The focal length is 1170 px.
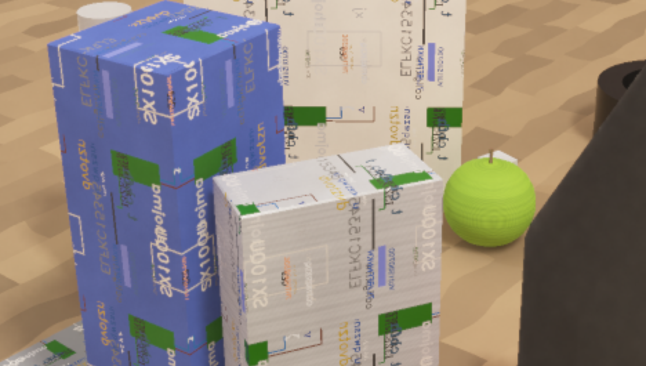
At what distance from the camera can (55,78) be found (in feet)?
1.67

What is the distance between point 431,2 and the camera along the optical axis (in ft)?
2.43

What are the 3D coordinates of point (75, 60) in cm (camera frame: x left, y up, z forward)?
(10.5, 5.2, 49.8)

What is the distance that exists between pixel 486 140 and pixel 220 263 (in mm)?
439

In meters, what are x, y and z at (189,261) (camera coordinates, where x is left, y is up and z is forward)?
(0.058, -0.034, 0.510)

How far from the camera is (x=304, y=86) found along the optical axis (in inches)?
30.34

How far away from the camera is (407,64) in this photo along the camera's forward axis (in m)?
0.76

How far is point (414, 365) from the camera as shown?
53.1 cm

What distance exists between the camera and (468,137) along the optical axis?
919 millimetres

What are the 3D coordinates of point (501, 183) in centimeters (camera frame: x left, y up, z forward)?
(-11.2, 0.0, 73.2)

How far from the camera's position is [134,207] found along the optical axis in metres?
0.51

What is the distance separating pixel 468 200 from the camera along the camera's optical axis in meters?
0.73

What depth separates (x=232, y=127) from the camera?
1.679ft
